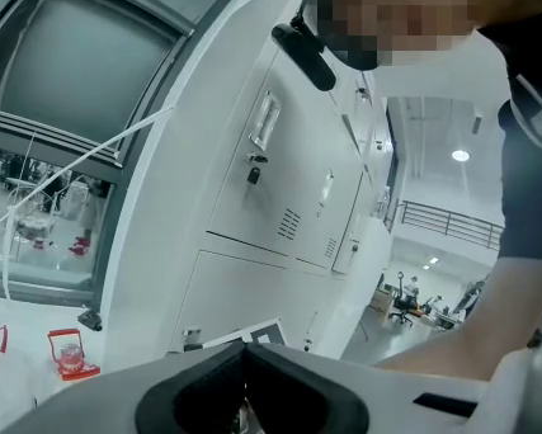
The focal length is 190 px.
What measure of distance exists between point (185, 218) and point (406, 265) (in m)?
6.760

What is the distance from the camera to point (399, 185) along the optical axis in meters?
5.867

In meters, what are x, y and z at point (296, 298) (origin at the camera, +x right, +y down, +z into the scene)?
(0.083, 0.249, 0.555)

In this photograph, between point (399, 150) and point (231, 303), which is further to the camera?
point (399, 150)

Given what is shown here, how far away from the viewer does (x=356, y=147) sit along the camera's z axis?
691mm

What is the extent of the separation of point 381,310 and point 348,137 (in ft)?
16.320

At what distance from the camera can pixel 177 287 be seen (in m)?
0.254

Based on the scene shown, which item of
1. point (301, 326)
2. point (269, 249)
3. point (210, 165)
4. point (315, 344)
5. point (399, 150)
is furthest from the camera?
point (399, 150)

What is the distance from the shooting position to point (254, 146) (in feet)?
1.068

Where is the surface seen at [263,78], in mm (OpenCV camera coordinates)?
(-7, -251, 316)

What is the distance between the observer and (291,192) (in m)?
0.429

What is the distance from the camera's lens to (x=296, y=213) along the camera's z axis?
0.460 metres

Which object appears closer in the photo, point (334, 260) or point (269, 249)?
point (269, 249)

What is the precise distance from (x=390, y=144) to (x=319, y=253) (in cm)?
113.2

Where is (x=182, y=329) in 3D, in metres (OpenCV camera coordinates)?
(-0.149, 0.190, 0.266)

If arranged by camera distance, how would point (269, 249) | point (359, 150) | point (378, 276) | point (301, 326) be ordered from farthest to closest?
point (378, 276) > point (359, 150) > point (301, 326) > point (269, 249)

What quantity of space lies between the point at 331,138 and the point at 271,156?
267mm

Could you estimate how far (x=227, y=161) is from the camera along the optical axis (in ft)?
0.956

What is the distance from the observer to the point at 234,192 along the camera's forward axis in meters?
0.309

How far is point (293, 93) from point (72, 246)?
1225 millimetres

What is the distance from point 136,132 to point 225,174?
69.7cm

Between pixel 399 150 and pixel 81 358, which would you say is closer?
pixel 81 358

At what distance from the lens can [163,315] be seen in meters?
0.242
